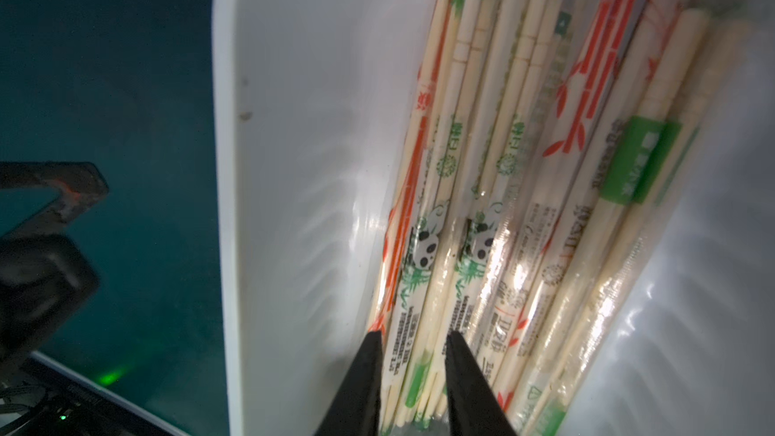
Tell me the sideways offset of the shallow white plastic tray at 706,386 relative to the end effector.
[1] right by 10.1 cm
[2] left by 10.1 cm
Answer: 1
